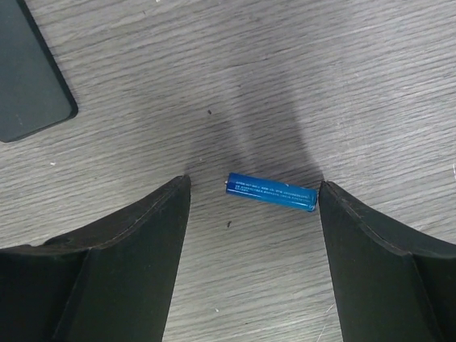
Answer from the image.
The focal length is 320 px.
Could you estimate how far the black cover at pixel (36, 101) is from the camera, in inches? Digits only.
5.4
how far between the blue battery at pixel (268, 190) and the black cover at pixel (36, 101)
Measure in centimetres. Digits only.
11.0
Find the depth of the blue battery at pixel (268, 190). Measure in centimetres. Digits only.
14.6
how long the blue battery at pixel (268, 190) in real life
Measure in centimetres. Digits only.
4.2
